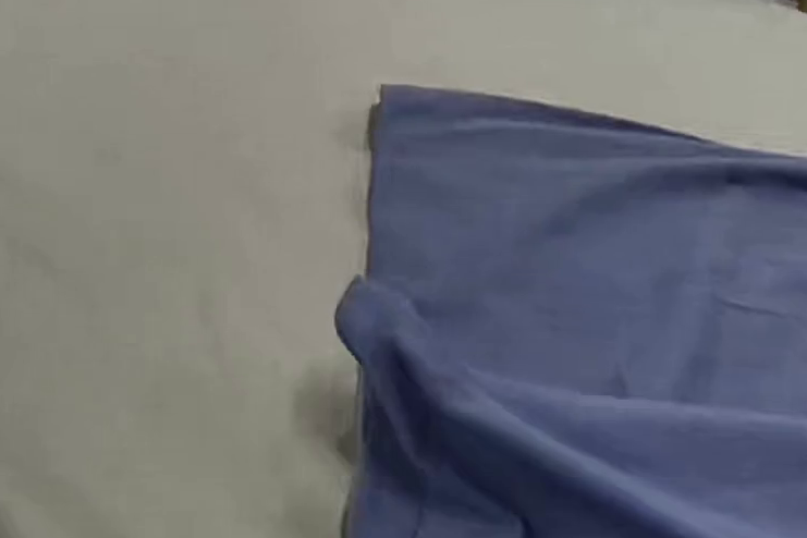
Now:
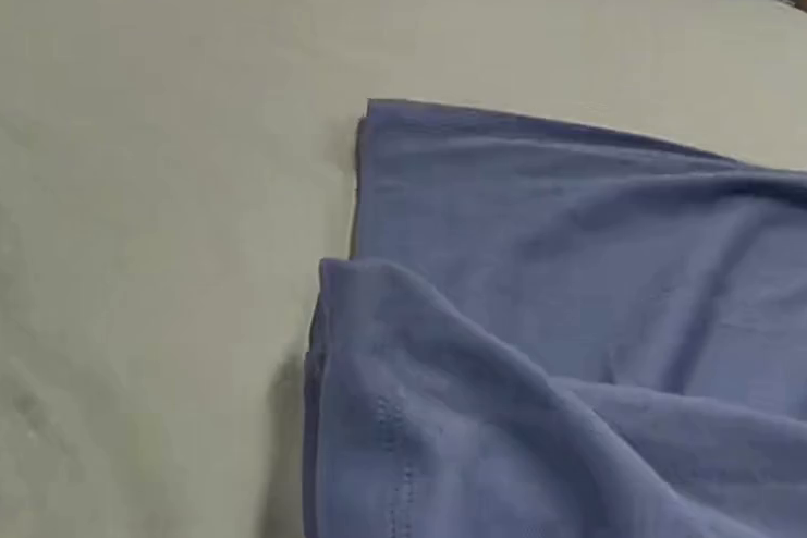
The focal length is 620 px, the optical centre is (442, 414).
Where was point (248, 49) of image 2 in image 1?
[235, 63]
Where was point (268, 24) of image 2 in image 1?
[257, 35]
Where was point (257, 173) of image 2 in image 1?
[244, 209]
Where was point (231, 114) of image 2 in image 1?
[215, 139]
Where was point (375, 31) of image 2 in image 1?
[371, 41]
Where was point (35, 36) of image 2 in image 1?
[11, 51]
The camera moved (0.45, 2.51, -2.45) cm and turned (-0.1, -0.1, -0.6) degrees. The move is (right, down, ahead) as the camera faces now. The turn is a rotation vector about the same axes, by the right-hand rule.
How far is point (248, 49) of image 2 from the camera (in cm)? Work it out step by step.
In image 1: (235, 63)
Lens distortion: too large to triangulate
Estimated depth ~ 36.2 cm
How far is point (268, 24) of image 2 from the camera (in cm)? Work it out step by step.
In image 1: (257, 35)
Lens distortion: too large to triangulate
Estimated depth ~ 39.6 cm
